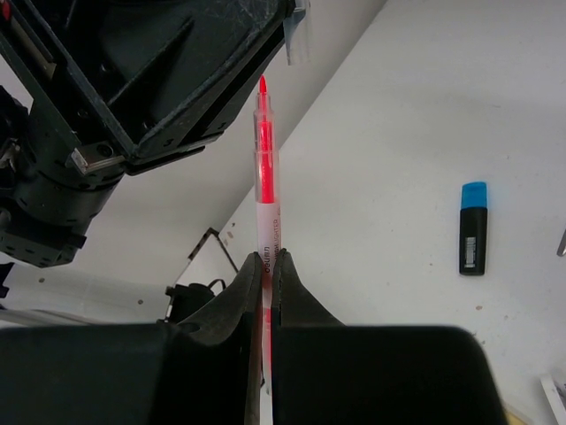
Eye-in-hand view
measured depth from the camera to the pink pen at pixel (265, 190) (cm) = 13
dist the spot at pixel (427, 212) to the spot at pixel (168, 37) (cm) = 38
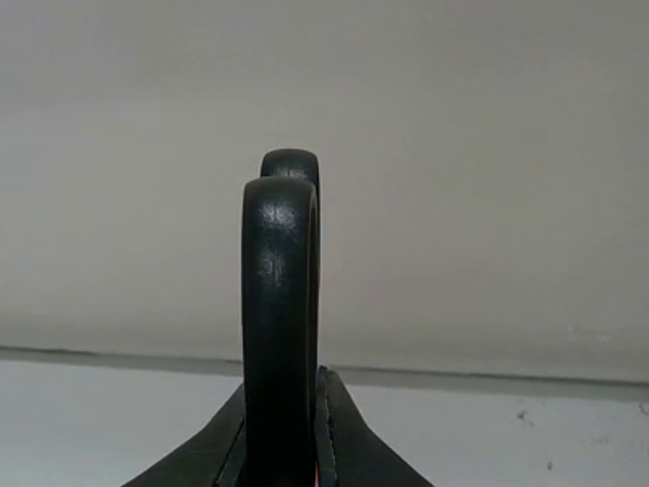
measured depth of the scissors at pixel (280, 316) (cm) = 9
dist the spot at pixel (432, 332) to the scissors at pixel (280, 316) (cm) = 40
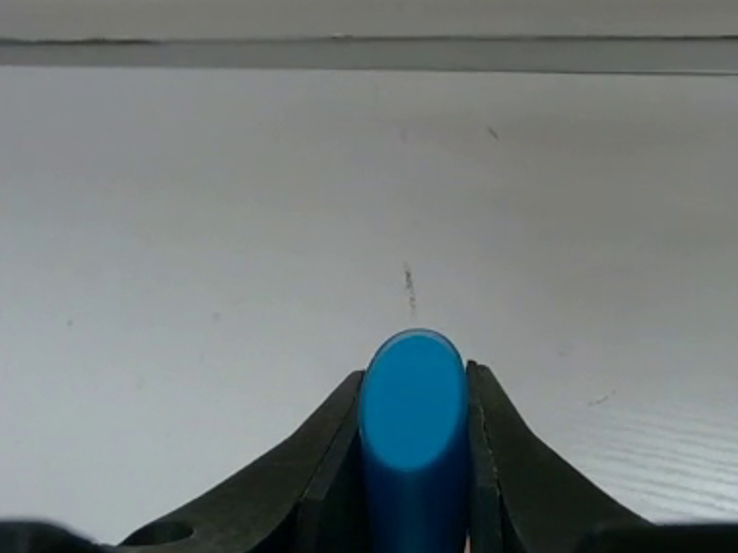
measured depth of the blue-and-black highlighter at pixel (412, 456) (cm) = 11
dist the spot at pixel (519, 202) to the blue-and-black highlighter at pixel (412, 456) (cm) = 25
